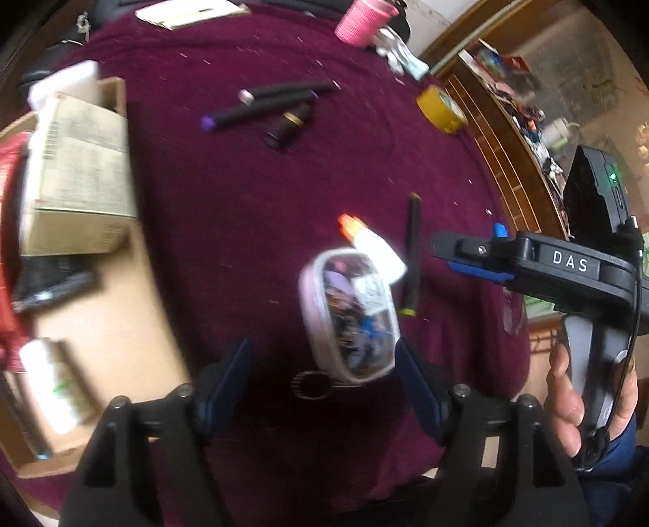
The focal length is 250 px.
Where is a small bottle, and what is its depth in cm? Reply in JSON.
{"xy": [388, 264], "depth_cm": 21.1}
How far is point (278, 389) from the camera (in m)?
0.167
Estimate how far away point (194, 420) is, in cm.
5.9
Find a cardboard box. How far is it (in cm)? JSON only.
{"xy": [116, 335], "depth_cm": 12.1}
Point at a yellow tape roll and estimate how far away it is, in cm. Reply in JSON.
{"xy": [438, 107], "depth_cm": 37.4}
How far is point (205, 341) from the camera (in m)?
0.154
